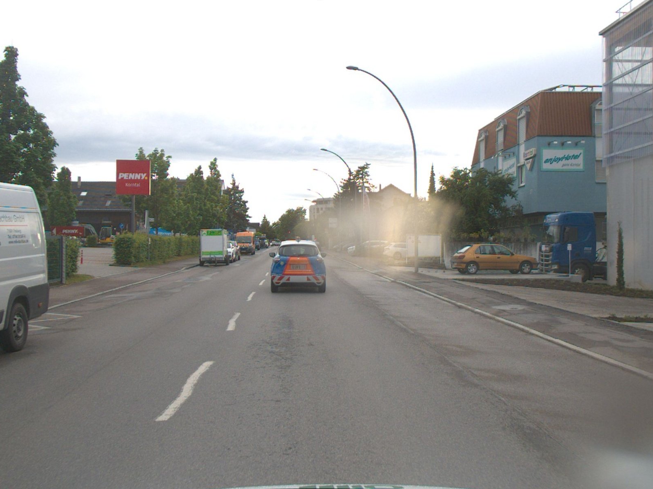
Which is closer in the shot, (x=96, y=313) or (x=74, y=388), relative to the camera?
(x=74, y=388)

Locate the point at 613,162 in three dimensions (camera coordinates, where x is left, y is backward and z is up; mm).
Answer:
(-14590, -33711, 3991)

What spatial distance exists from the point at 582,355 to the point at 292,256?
1109 centimetres

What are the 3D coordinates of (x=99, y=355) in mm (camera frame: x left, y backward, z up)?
(3279, -9474, -1523)

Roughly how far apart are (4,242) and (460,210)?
38163mm

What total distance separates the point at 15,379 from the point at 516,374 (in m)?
6.05

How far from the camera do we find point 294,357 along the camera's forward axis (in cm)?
877

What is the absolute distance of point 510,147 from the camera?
49181 mm

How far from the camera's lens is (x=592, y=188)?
44279 mm

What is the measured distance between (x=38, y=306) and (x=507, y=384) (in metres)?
7.54

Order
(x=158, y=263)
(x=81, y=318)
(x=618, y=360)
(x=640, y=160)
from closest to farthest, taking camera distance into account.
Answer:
(x=618, y=360) → (x=81, y=318) → (x=640, y=160) → (x=158, y=263)

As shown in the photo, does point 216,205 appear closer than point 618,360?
No

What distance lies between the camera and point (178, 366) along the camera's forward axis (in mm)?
8358

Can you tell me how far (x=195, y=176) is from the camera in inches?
2643

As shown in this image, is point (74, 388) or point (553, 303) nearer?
point (74, 388)

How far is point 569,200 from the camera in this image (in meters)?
43.5

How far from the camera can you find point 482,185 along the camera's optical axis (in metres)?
45.4

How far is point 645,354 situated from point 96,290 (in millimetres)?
18206

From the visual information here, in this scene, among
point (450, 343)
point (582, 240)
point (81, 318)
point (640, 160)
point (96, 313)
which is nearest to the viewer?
point (450, 343)

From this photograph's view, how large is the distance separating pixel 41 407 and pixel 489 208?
4388 centimetres

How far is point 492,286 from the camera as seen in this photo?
22381mm

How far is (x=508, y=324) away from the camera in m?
13.1

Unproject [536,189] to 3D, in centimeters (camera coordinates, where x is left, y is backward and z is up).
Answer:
(-1406, -4443, 355)
